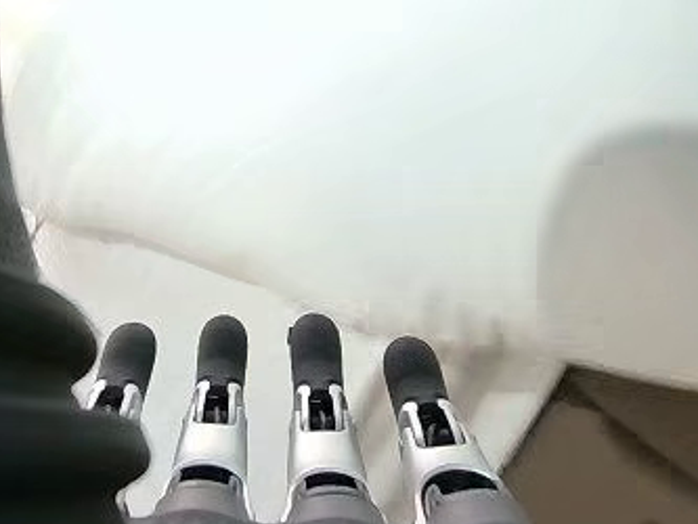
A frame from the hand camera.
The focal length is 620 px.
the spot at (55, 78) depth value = 867 mm.
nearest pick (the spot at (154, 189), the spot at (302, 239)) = The spot at (302, 239).
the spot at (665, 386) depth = 470 mm.
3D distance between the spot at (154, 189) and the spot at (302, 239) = 228 mm.
